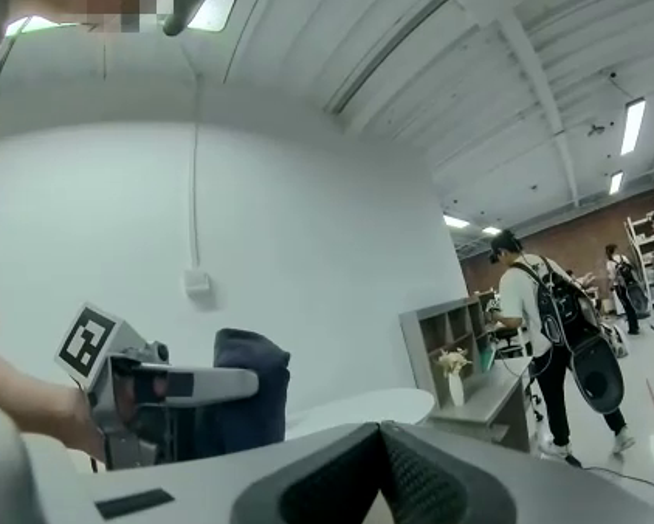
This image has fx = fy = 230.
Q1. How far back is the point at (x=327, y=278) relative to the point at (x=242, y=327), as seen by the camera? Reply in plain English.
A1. The depth of the point at (x=327, y=278) exceeds that of the point at (x=242, y=327) by 28 centimeters.

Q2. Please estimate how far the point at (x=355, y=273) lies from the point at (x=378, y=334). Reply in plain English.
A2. The 3D distance between the point at (x=355, y=273) and the point at (x=378, y=334) comes to 36 centimeters.

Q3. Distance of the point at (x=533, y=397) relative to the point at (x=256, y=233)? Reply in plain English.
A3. The actual distance between the point at (x=256, y=233) and the point at (x=533, y=397) is close to 288 centimeters.

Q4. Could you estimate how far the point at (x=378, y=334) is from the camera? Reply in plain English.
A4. Along the camera's viewing axis, the point at (x=378, y=334) is 122 centimeters out.

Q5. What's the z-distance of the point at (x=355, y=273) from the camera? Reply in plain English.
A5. From where the picture was taken, the point at (x=355, y=273) is about 129 centimeters away.

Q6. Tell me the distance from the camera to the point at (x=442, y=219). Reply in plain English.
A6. Measured from the camera, the point at (x=442, y=219) is 203 centimeters away.

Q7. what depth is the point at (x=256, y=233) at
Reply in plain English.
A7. The distance between the lens and the point at (x=256, y=233) is 110 centimeters.

